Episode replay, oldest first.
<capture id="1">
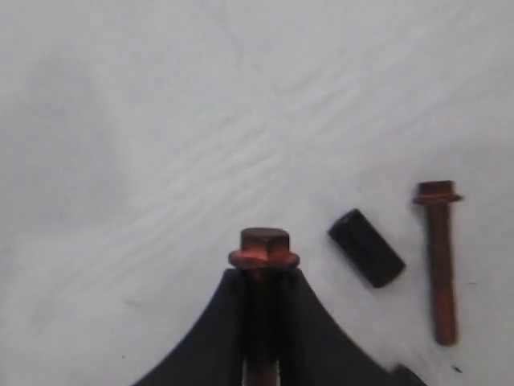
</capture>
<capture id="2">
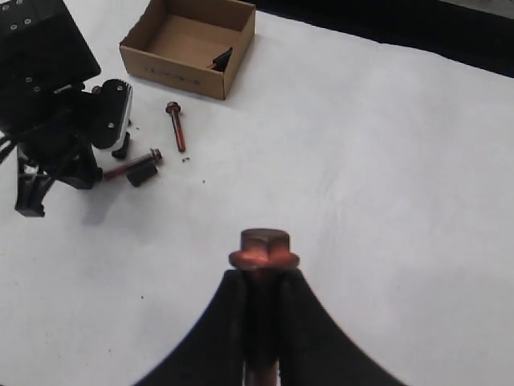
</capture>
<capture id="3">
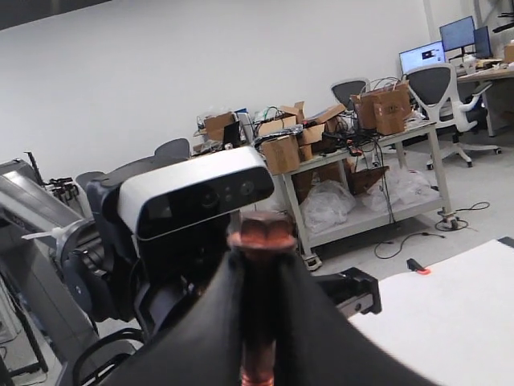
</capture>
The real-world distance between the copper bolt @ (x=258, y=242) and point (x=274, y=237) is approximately 0.004 m.
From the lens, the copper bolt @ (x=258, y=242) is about 0.103 m away.
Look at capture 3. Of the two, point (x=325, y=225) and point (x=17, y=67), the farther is point (x=17, y=67).
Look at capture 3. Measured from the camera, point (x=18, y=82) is 3.519 m away.
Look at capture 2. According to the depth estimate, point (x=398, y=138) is 0.530 m from the camera.
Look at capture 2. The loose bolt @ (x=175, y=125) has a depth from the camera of 0.519 m.
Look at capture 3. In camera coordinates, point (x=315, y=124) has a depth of 2.583 m.
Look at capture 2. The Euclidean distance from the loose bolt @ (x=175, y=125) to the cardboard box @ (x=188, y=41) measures 0.162 m.
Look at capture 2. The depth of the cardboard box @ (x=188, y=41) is 0.602 m.
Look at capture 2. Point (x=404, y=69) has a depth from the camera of 0.590 m.
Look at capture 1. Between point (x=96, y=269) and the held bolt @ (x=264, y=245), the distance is 0.125 m.
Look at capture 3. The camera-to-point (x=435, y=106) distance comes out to 3.314 m.
